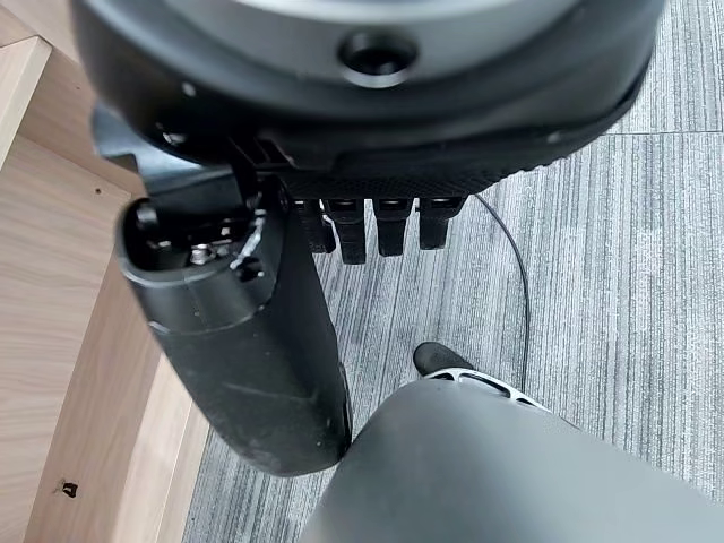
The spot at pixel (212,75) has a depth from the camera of 0.041 m.
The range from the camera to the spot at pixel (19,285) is 0.466 m.
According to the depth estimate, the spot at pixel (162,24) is 0.041 m from the camera.
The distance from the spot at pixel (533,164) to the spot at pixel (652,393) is 0.615 m.
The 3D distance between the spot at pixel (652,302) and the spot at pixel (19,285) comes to 0.917 m.
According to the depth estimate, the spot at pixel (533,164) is 0.061 m from the camera.
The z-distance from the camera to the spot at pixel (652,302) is 0.525 m.
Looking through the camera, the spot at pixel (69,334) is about 0.538 m away.
